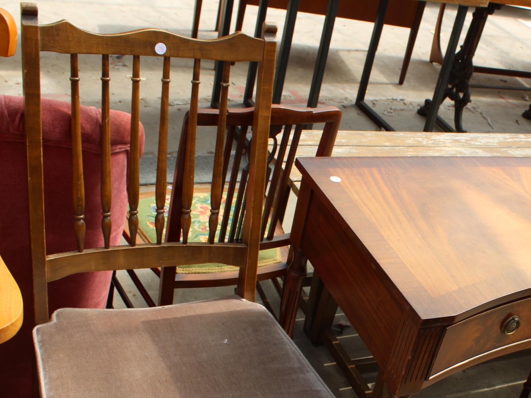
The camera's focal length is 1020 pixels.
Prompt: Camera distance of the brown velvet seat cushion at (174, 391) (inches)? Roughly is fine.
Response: 60 inches.

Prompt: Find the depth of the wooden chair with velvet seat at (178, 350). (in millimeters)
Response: 1595 millimeters.

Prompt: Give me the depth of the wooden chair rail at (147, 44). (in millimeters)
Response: 1488 millimeters.

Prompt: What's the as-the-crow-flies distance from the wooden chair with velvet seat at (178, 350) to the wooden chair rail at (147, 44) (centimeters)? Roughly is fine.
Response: 46 centimeters.

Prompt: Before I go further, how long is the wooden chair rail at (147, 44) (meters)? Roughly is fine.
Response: 0.33 meters.

